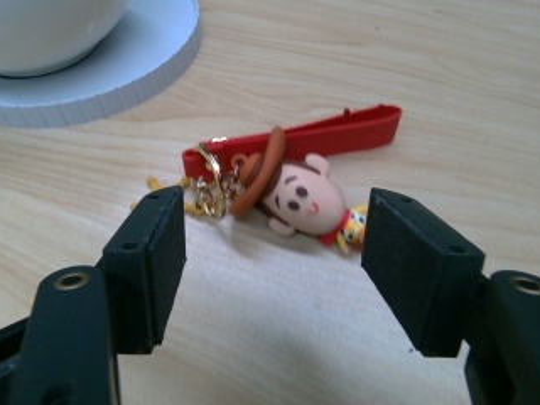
Relative to the camera, the spot at (120,206) sits at a depth of 16.3cm.
By my estimate, the spot at (37,174) is 17.0cm from the camera.
From where the picture was taken, the spot at (117,90) is about 18.7cm away.
The picture puts the spot at (199,343) at a depth of 13.2cm.
